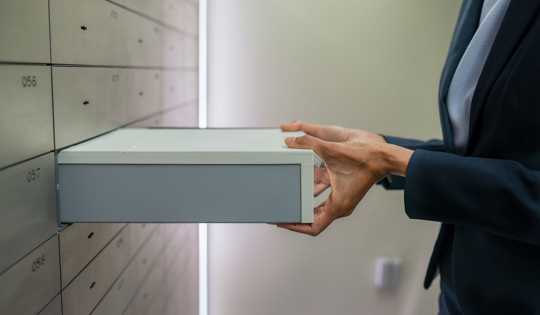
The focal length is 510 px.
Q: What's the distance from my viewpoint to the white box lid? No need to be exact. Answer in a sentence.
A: The camera is 657 millimetres from the white box lid.
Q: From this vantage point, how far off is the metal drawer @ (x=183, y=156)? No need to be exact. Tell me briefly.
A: About 630 millimetres from the camera.
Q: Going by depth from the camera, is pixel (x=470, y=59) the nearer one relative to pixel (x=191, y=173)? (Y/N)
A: N
